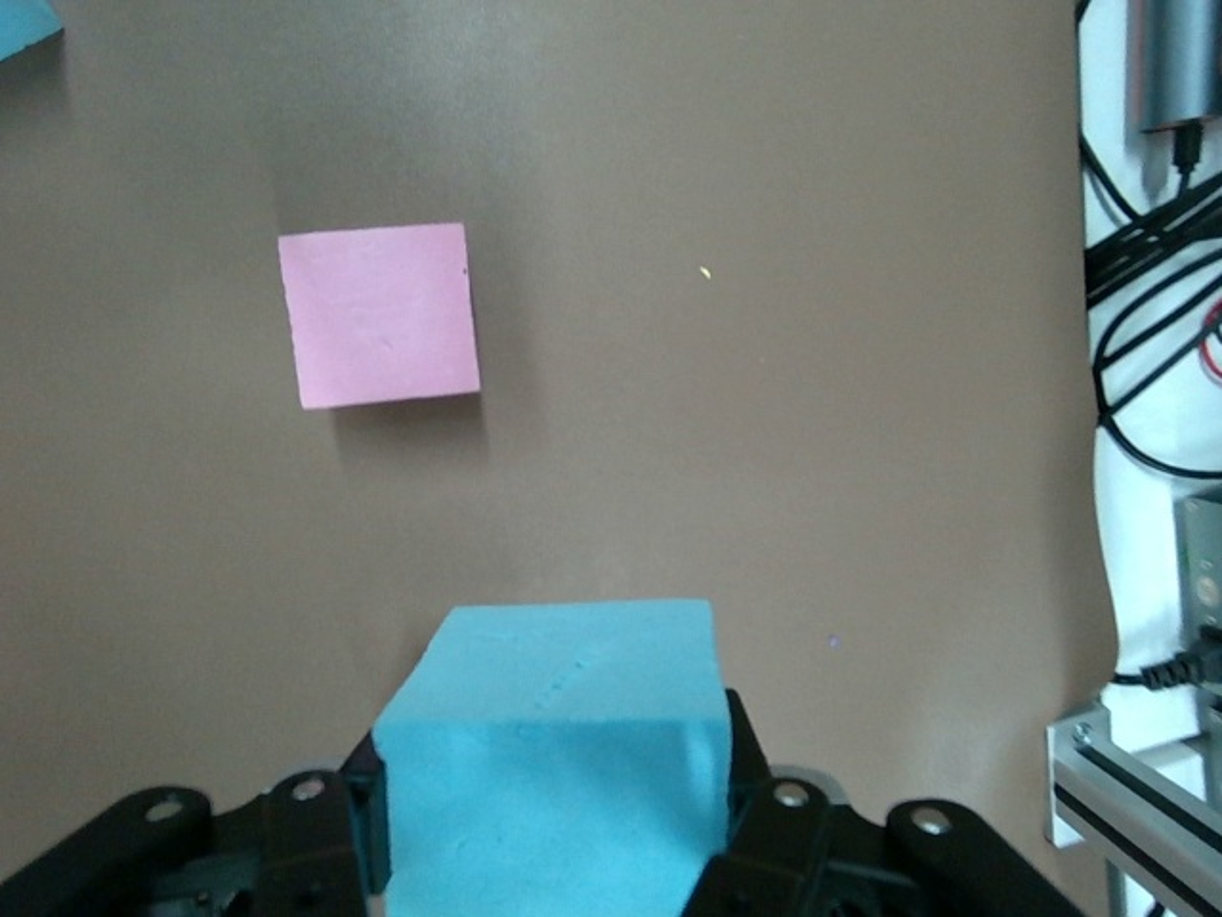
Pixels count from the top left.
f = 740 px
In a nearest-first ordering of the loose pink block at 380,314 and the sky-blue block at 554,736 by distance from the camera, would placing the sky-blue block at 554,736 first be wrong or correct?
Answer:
correct
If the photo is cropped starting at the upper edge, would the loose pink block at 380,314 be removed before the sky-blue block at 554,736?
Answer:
yes
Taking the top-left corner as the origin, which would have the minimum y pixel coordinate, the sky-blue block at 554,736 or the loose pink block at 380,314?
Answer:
the loose pink block
